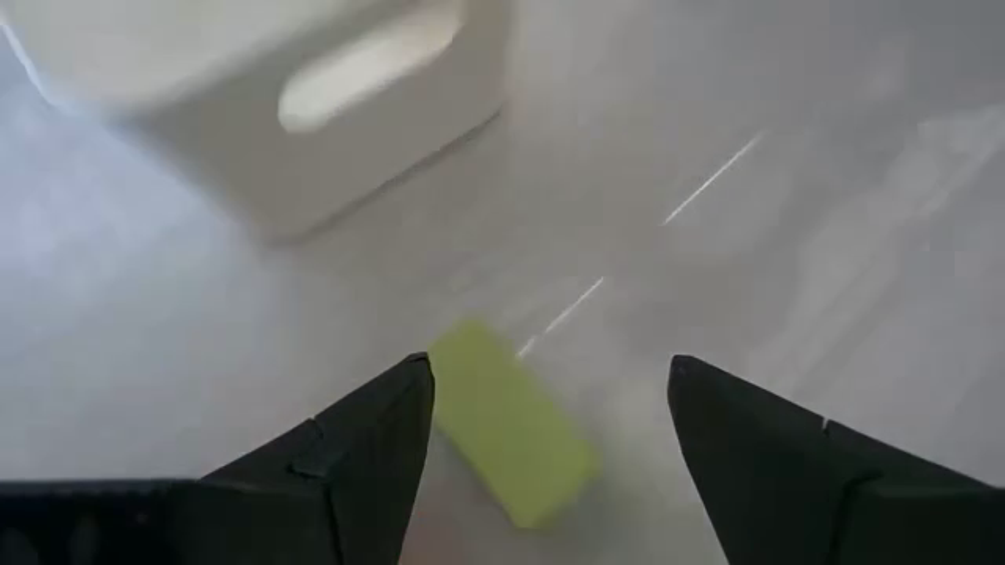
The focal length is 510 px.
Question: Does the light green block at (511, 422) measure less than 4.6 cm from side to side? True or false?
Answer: True

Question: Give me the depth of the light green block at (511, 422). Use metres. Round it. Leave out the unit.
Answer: 0.15

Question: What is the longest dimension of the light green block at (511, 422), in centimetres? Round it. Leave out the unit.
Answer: 6

